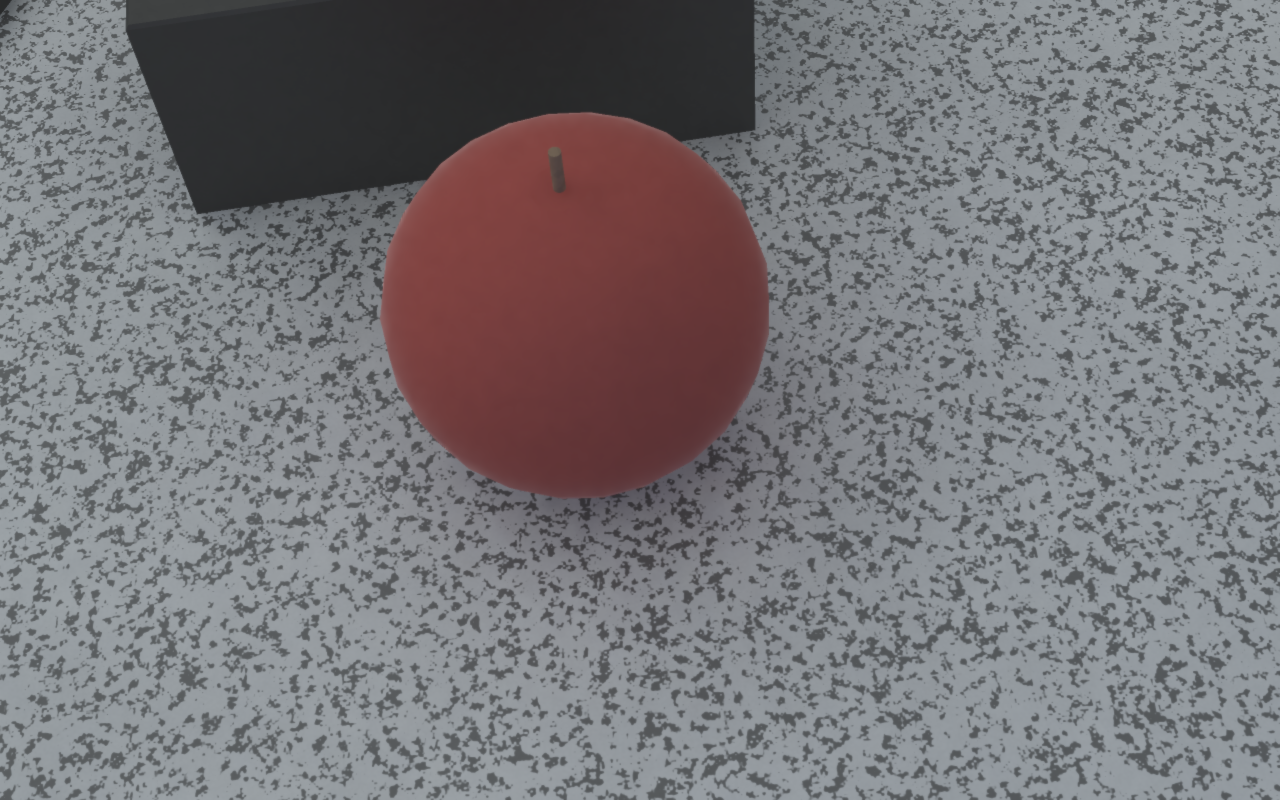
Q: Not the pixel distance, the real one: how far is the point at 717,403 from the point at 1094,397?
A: 3.7 inches
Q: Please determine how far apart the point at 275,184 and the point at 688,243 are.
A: 5.4 inches
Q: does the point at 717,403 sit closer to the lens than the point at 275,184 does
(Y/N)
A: Y
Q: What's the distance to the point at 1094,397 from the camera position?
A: 16.2 inches
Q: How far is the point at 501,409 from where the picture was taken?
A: 14.0 inches
